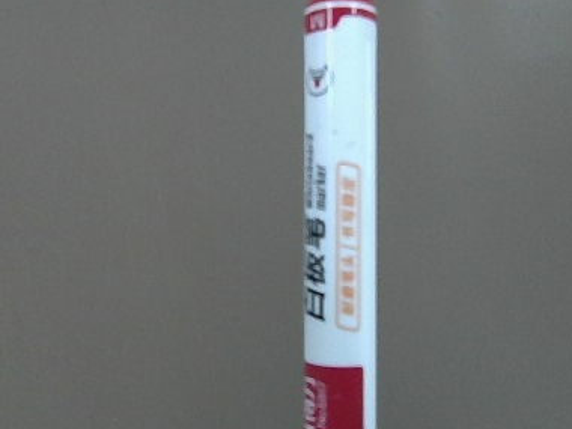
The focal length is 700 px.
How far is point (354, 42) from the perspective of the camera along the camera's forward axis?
131mm

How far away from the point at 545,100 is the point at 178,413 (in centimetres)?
26.5

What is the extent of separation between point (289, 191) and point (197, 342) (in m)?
0.094

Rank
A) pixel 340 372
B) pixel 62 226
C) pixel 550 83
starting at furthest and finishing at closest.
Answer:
pixel 550 83, pixel 62 226, pixel 340 372

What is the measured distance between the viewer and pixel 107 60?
0.367 m

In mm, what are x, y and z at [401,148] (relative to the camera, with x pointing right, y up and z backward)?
(63, 37, -383)

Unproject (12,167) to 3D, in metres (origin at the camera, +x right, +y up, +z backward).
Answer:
(-0.142, 0.024, -0.362)

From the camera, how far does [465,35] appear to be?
38.7 centimetres

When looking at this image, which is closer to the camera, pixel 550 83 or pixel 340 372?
pixel 340 372

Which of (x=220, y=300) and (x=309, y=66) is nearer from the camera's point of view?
(x=309, y=66)

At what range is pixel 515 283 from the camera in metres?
0.390

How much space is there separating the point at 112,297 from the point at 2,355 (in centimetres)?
6.2

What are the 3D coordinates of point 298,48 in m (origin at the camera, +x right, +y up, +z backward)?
(0.007, 0.090, -0.378)

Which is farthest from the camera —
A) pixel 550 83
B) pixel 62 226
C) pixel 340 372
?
pixel 550 83

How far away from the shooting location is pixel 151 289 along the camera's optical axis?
1.214ft

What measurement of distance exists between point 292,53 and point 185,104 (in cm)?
6.4

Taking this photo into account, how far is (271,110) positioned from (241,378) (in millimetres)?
144

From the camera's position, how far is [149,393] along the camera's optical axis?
1.214ft

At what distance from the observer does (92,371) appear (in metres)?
0.367

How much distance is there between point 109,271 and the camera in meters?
0.368

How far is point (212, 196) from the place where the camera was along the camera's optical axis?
373 mm

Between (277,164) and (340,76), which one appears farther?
(277,164)

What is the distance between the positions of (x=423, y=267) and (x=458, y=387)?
2.72 inches
